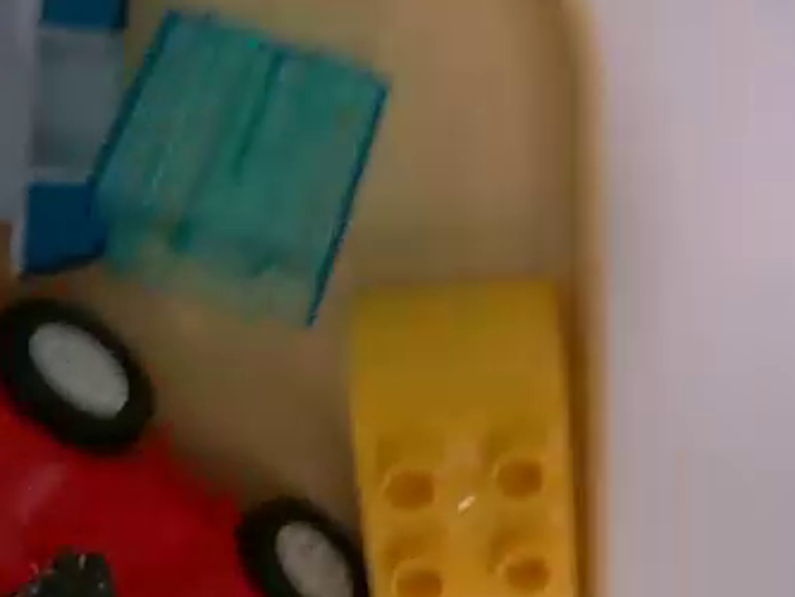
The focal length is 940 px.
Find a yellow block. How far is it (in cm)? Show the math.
Position in the image: (466, 459)
Edges: (357, 470), (571, 453)
Apparent size = sqrt((571 - 357)^2 + (470 - 453)^2) = 215 px
Physical size: about 3.2 cm
Depth = focal length * physical size / apparent size = 940 * 3.2 / 215 = 14.0 cm
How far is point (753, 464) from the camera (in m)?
0.17
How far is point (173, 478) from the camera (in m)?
0.14
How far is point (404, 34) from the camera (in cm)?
14.4
